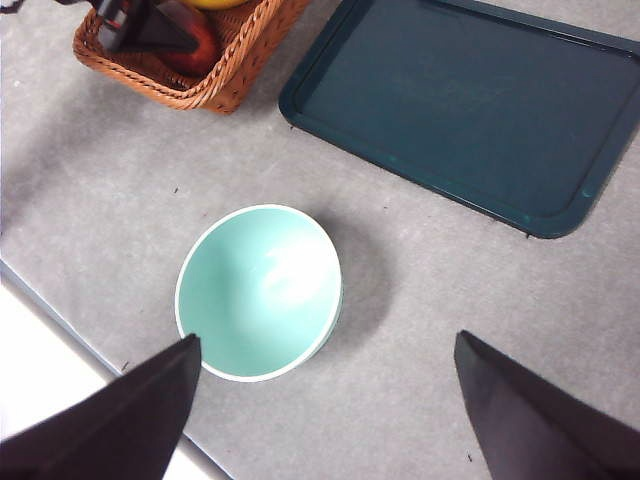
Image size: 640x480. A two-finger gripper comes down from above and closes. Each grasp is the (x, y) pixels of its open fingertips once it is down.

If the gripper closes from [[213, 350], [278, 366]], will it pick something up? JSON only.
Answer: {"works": false, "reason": "too_narrow"}

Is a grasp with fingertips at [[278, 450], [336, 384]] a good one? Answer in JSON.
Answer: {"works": false, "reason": "misses"}

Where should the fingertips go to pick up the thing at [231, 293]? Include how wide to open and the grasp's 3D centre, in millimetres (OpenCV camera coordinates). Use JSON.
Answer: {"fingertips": [[292, 249], [312, 209]], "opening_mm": 35, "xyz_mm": [-20, -7, 345]}

